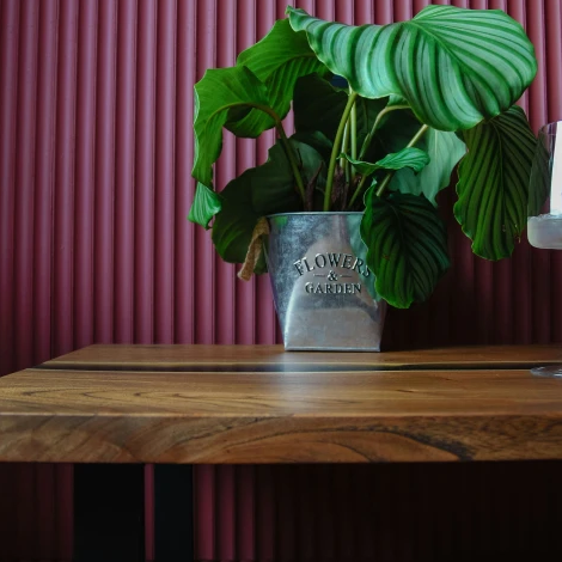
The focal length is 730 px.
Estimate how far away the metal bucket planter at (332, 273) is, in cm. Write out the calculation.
Edges: (325, 212), (325, 351)
Actual span ≈ 17.2 cm
Apparent span = 351 - 212 = 139 px
Distance from the camera = focal length * actual span / apparent span = 730 * 17.2 / 139 = 90.3 cm
